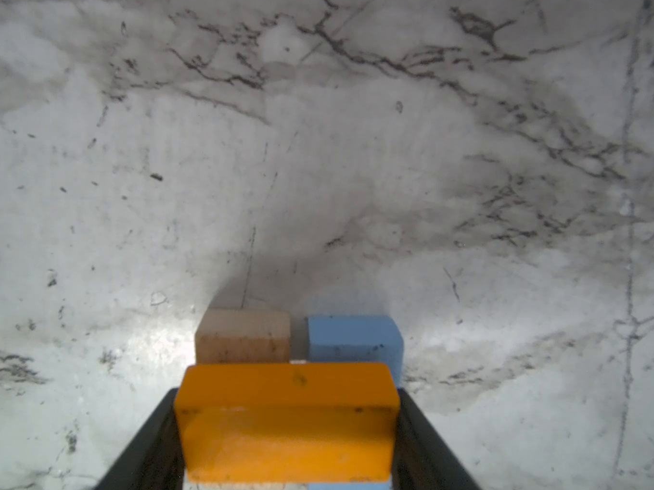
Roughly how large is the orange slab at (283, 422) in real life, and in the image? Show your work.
Physical size ≈ 5.6 cm
Edge pixels: (178, 424), (396, 421)
Apparent size = √((396 - 178)² + (424 - 421)²) = 218 px
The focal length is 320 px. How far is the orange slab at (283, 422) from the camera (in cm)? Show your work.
Distance = focal length · physical size / apparent size = 320 · 5.6 / 218 = 8.2 cm
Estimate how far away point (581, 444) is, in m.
0.124
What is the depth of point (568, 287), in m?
0.107
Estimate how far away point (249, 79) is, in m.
0.092
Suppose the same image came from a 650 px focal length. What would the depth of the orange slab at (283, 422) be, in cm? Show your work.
Distance = focal length · physical size / apparent size = 650 · 5.6 / 218 = 16.7 cm
